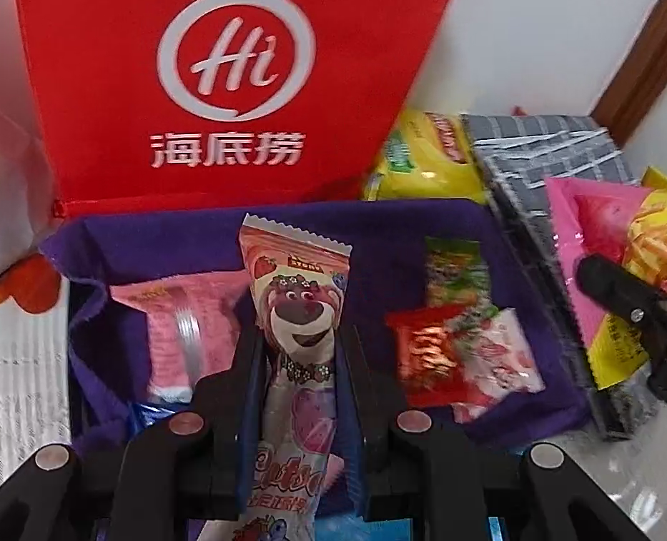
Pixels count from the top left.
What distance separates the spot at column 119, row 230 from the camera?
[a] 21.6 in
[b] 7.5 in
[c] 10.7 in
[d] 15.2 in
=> [c]
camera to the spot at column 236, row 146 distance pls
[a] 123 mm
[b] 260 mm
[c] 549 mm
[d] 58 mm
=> [b]
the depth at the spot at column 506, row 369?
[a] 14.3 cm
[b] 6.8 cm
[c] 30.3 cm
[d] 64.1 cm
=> [c]
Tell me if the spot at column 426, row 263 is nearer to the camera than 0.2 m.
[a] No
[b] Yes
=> [a]
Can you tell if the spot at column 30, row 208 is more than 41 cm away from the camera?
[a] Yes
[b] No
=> [b]
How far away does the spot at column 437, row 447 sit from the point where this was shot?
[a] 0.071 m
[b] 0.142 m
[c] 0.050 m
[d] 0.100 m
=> [a]
